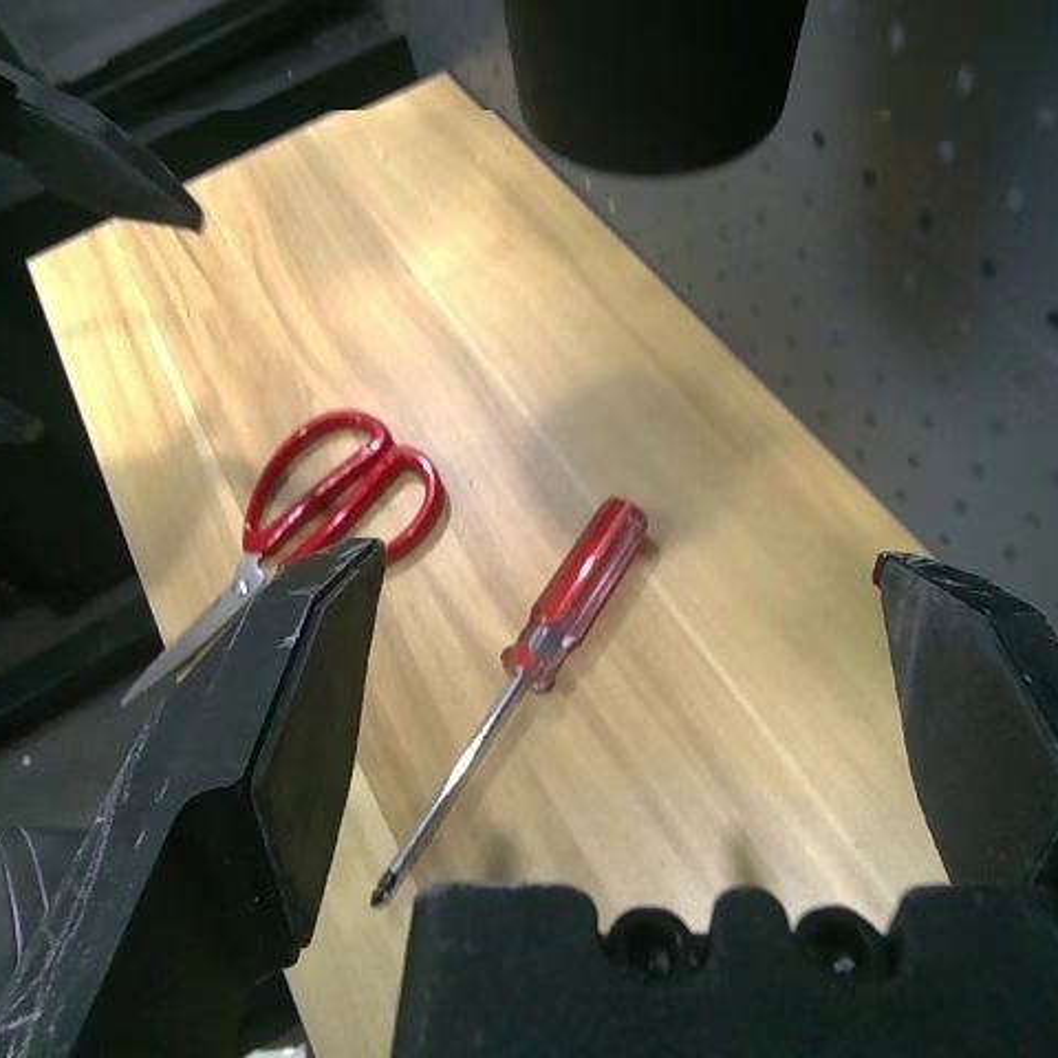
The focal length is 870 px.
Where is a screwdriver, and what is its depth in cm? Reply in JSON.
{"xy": [580, 589], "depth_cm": 34.8}
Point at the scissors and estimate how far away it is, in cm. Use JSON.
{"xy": [360, 479], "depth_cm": 40.9}
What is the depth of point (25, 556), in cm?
100.5
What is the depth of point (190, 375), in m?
0.462
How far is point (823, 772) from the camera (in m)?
0.311
